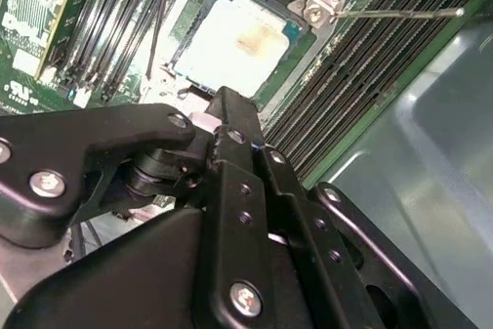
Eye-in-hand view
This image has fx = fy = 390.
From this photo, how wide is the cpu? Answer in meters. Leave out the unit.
0.044
